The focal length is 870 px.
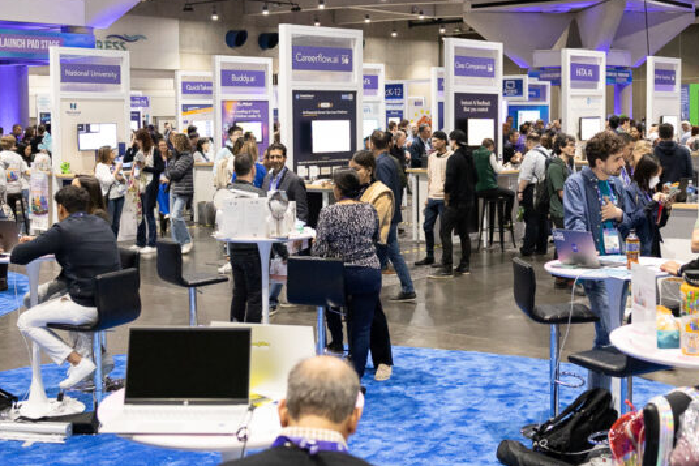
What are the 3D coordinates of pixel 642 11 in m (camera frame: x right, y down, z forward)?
(7.10, -5.38, 20.72)

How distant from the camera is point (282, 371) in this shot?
9.58 feet

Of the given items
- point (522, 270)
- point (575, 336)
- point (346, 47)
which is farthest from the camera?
point (346, 47)

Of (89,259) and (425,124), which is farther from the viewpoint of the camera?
(425,124)

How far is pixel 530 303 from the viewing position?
4610 mm

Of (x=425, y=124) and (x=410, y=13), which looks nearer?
(x=425, y=124)

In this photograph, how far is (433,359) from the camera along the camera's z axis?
612 cm

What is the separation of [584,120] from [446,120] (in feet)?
15.4

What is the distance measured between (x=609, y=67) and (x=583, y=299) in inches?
562

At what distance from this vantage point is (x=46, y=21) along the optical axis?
11992 millimetres

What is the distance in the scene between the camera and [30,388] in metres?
5.40

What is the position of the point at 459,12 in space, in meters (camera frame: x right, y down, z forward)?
(2.91, -5.82, 22.61)

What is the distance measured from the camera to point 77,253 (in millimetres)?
4803

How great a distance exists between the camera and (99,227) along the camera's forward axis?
16.1 feet

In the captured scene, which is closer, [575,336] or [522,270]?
[522,270]

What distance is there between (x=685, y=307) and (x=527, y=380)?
280 cm

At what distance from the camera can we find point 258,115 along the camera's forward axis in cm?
1339

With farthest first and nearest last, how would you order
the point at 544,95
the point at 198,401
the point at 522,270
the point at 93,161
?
the point at 544,95
the point at 93,161
the point at 522,270
the point at 198,401

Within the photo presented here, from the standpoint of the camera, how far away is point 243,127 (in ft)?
42.5

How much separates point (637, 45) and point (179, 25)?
12285 mm

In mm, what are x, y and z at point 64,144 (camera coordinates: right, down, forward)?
(-3466, -1086, 10618)

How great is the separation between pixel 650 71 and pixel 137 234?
893 cm

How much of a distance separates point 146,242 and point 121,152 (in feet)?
3.97
